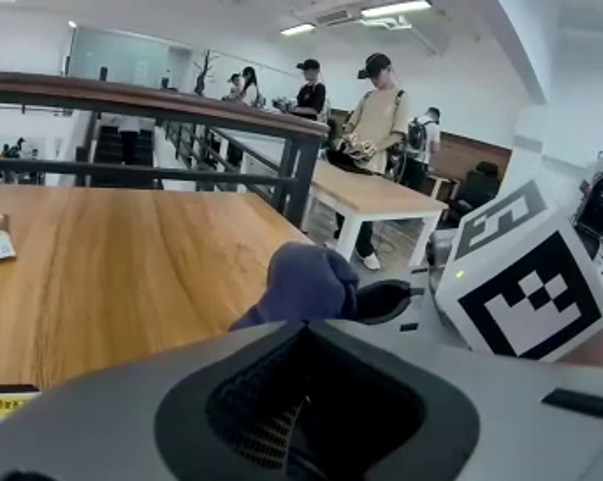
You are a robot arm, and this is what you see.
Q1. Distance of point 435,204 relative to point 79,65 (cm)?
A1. Around 668.6 cm

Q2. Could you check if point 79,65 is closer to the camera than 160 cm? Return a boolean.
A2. False

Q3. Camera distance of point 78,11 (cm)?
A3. Around 298.1 cm

